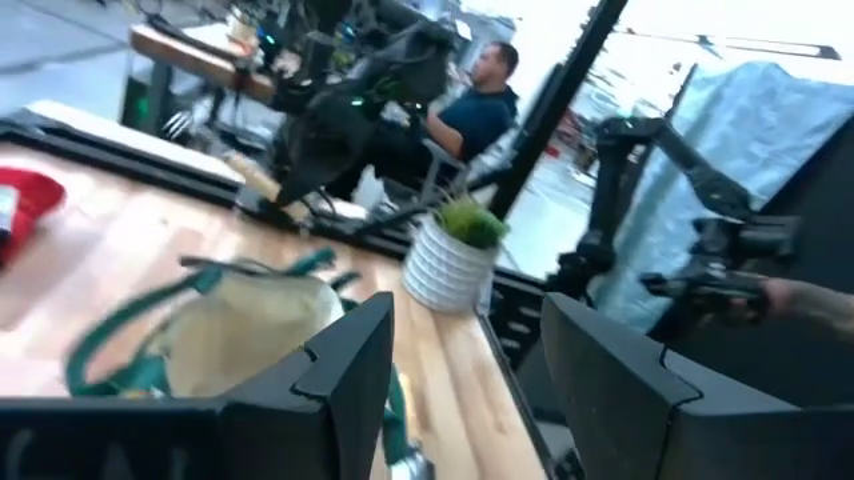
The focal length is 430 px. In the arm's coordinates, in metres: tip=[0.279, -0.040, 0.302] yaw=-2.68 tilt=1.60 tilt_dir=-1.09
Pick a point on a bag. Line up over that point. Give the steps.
Bag: pixel (203, 354)
Going straight down, the gripper lands: below the picture
Offset right in the picture ≈ -0.129 m
Offset up in the picture ≈ 0.226 m
Picture right, in the arm's axes = (cos(yaw), sin(yaw)) = (cos(-2.68), sin(-2.68)) = (-0.895, -0.445)
Picture up, in the arm's axes = (-sin(yaw), cos(yaw)) = (0.445, -0.895)
Move = offset right × picture right + offset up × picture up = -0.129 × (-0.895, -0.445) + 0.226 × (0.445, -0.895) = (0.216, -0.145) m
Target = tip + move = (0.279, -0.040) + (0.216, -0.145) = (0.495, -0.185) m
Distance to move = √(0.216² + (-0.145)²) = 0.260 m
Lined up to begin with (within 0.02 m)? 0.260 ≥ 0.02, so no
